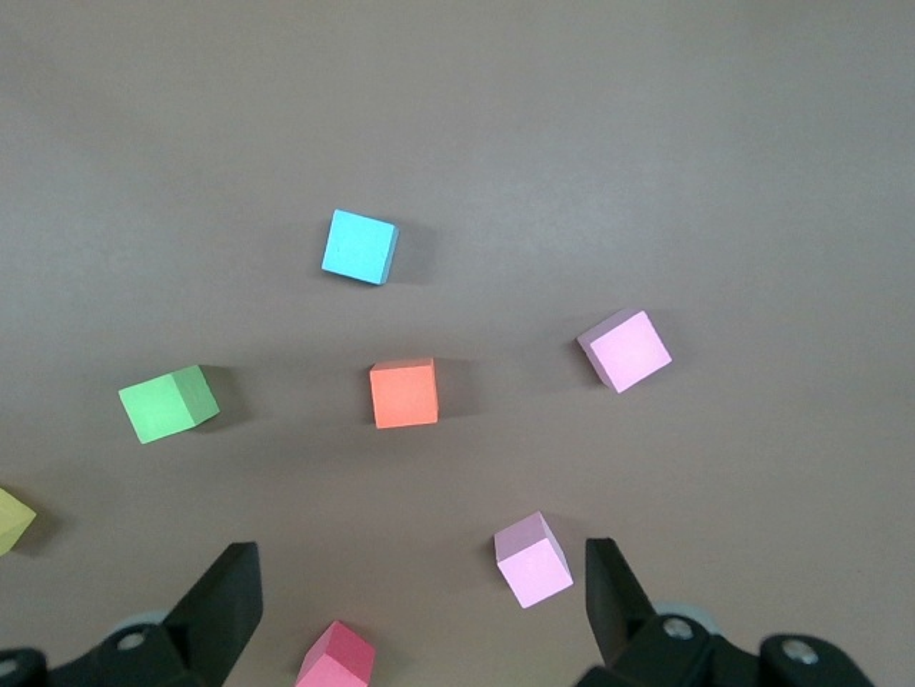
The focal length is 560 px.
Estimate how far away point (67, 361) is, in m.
0.606
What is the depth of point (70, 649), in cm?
64.9
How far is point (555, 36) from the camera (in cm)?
56.2
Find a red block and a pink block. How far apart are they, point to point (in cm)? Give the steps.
Red block: pixel (336, 659), depth: about 59.2 cm
Pink block: pixel (533, 558), depth: about 56.9 cm
Difference in the image plane: about 24.0 cm
Depth difference = 59.2 - 56.9 = 2.3 cm
Distance = sqrt(difference in the image plane^2 + depth difference^2) = sqrt(24.0^2 + 2.3^2) = 24.1 cm
